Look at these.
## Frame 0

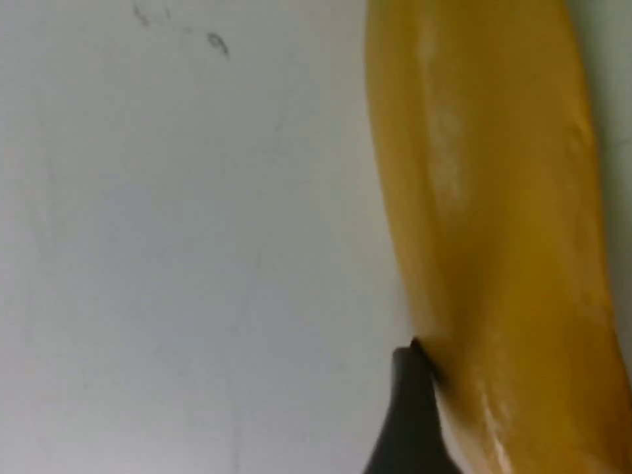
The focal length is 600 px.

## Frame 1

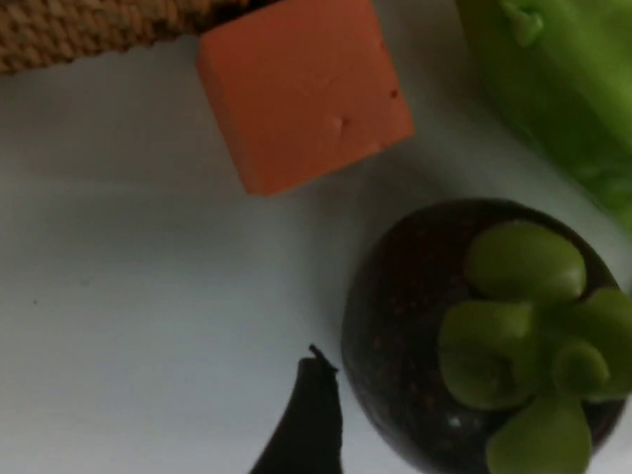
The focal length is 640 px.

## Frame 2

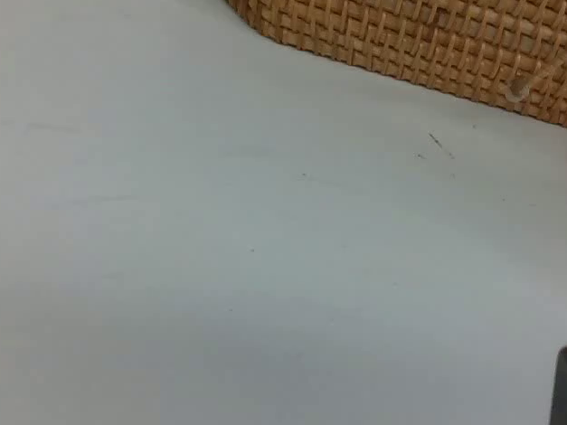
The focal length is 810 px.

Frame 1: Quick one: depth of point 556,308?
10.9 cm.

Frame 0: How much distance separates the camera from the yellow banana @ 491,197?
10.2 cm.

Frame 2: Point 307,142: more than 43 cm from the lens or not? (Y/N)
N.

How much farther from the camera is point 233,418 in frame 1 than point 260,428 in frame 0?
2.5 cm.

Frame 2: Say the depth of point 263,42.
32.5 cm.

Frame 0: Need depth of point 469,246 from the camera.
10.4 cm.

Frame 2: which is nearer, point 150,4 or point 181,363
Point 181,363.

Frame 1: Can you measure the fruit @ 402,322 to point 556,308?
2.8 cm.

